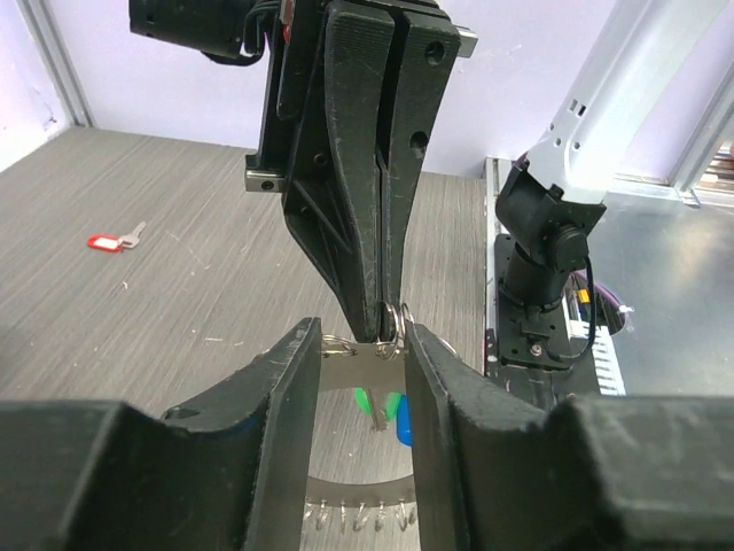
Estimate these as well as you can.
### Can you tell how far the point at (x=645, y=339) is from the camera?
A: 778 mm B: 1302 mm C: 465 mm
C

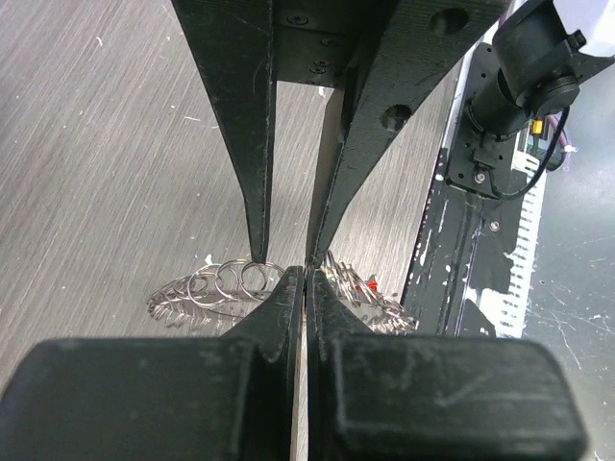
### Can you tell how far the point at (x=504, y=61) is from the camera?
A: 340 mm B: 186 mm C: 1141 mm D: 623 mm
A

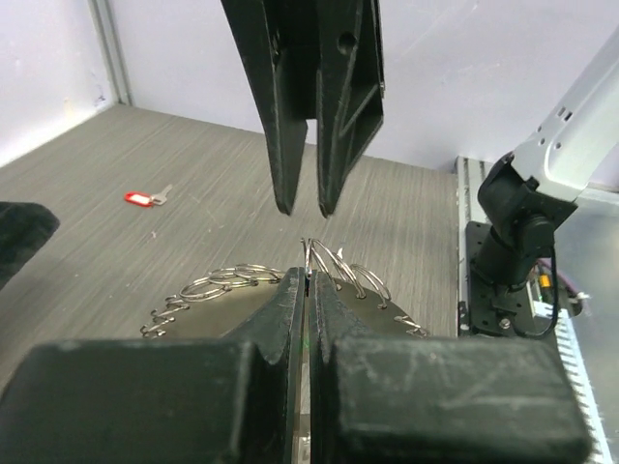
### Can you tell how far the point at (x=267, y=247) is from the camera?
A: 500 mm B: 333 mm C: 752 mm
A

